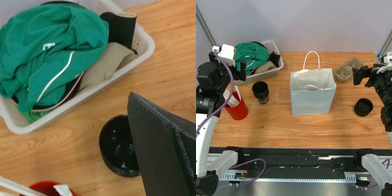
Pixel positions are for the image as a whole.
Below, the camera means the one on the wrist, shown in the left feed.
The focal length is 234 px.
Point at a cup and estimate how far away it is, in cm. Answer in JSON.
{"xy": [117, 145], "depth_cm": 43.9}
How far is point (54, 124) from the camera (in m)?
0.545
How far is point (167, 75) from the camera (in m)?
0.554
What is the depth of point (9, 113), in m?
0.466
